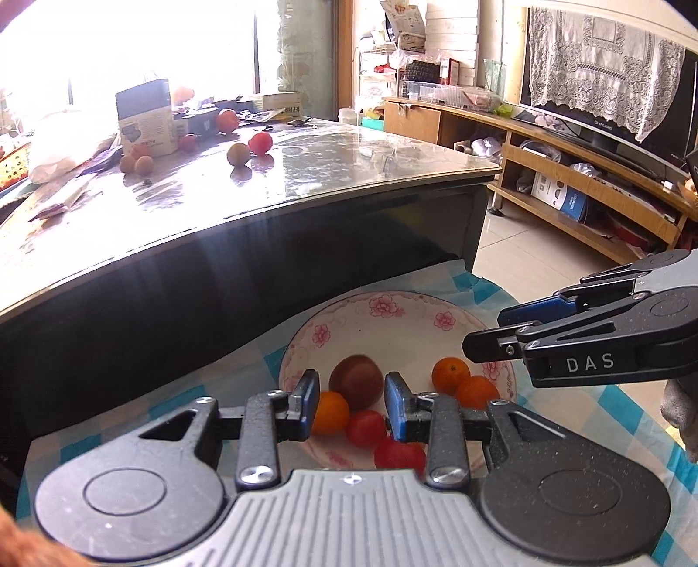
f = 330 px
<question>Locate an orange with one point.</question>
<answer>(329, 412)</answer>
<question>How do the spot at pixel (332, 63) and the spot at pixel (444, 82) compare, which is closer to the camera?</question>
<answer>It's the spot at pixel (444, 82).</answer>
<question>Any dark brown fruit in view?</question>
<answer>Yes</answer>
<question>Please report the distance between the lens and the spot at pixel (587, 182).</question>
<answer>Looks like 78.5 cm.</answer>
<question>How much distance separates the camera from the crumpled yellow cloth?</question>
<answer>I can't spot any crumpled yellow cloth.</answer>
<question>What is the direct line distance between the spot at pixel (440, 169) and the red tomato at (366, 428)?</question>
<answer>I'd say 22.8 cm.</answer>
